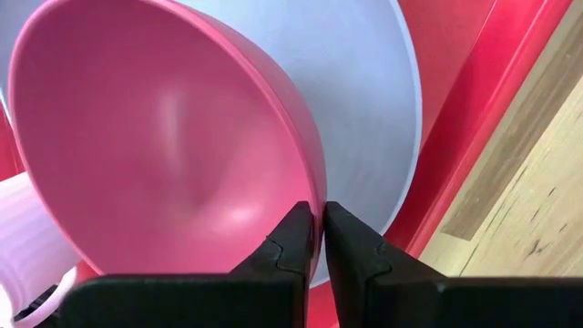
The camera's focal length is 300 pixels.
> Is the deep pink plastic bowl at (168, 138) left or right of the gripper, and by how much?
2.9 inches left
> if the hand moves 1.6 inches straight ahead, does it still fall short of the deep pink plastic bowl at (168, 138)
yes
